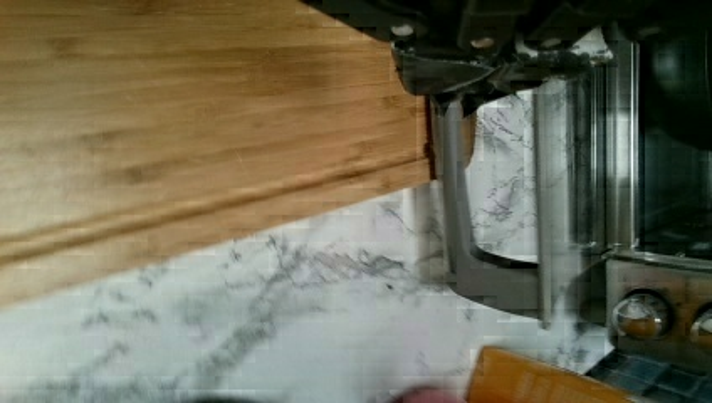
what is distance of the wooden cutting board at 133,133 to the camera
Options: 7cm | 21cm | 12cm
21cm
